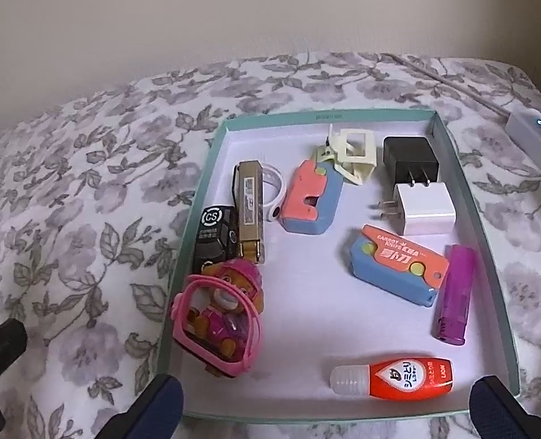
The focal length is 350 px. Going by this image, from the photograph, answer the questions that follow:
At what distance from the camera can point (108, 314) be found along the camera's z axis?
11.03 inches

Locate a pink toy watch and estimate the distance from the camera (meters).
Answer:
[219, 324], 0.223 meters

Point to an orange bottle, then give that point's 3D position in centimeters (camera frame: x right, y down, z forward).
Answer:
(402, 377), at (7.7, 9.2, 17.9)

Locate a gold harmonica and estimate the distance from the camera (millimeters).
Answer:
(250, 211), 267 millimeters

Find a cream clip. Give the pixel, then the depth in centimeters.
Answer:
(351, 152), 30.5 centimeters

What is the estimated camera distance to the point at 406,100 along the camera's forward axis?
15.77 inches

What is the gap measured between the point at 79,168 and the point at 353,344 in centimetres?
44.3

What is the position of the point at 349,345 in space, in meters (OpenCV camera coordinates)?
(0.052, 0.085, 0.219)

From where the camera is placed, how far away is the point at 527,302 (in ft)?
0.684

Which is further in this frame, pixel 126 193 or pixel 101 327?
pixel 126 193

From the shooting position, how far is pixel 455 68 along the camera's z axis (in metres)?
0.451

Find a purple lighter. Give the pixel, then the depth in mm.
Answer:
[456,296], 215 mm

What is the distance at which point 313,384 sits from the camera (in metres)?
0.208

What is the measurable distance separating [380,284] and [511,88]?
411mm

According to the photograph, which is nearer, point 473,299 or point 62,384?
point 473,299

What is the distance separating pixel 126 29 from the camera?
1.836 ft

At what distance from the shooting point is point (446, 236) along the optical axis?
26.0cm

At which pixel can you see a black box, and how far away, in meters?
(216,231), 0.271 meters

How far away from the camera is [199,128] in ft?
1.428

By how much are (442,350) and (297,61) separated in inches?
18.54

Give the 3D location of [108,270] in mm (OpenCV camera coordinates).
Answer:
(-160, 44, 313)

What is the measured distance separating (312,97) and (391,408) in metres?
0.374
